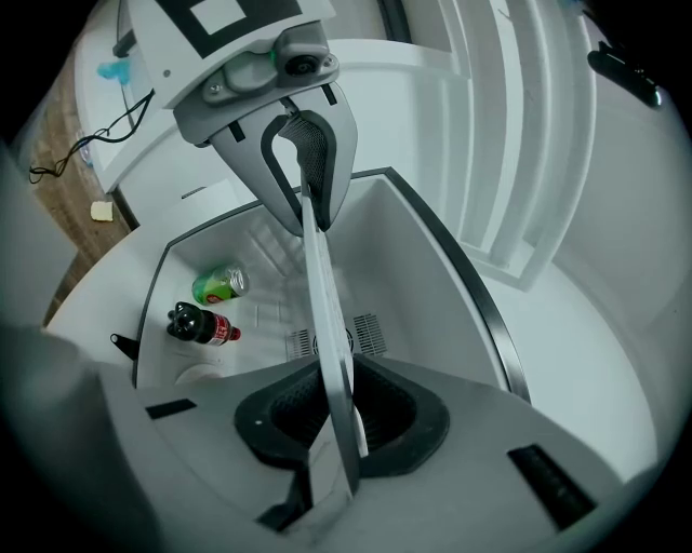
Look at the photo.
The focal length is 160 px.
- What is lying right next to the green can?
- a dark bottle with a red cap
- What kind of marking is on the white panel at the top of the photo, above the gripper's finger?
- It has a thick black square outline with a white center.
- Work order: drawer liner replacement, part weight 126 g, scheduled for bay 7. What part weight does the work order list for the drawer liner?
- 126 g
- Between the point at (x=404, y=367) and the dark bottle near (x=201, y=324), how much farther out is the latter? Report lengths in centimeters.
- 14.9 centimetres.
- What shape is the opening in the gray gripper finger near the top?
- It is a pointed arch, a bit like a teardrop.
